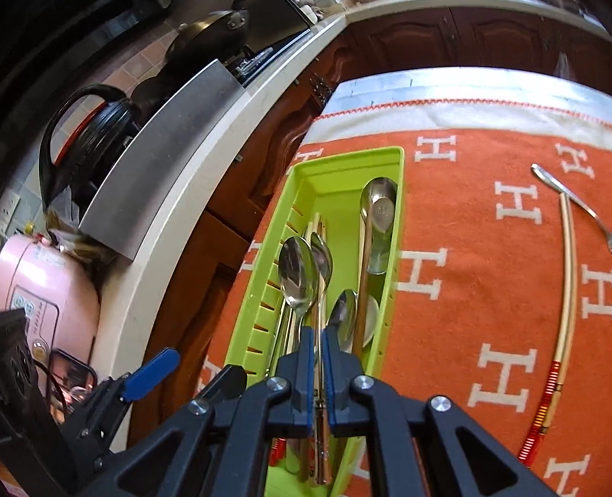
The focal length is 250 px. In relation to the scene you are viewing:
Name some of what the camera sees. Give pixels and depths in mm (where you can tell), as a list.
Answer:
- woolly orange cloth [470,215]: 182 mm
- green tray [390,248]
- slim steel spoon [322,256]: 218 mm

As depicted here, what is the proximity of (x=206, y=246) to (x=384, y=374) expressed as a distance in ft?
0.89

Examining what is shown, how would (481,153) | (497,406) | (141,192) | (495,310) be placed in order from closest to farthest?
(497,406), (495,310), (481,153), (141,192)

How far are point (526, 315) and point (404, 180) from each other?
0.463 ft

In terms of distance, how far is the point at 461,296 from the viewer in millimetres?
158

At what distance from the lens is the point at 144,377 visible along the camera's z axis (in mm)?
139

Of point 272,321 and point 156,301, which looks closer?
point 272,321

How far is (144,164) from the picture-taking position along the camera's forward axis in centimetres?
26.9

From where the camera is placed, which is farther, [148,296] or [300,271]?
[148,296]

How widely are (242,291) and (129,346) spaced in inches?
5.96

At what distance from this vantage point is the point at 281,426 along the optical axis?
0.200 feet

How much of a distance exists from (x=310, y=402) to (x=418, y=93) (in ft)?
1.34

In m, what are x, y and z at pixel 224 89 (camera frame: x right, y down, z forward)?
(-0.142, -0.277, 0.353)

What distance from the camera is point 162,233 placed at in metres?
0.25

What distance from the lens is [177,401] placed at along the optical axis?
0.28 meters

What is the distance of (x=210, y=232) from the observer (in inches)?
12.95

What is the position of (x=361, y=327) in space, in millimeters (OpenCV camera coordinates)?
(39, 54, 164)

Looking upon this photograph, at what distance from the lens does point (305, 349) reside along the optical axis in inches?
3.78
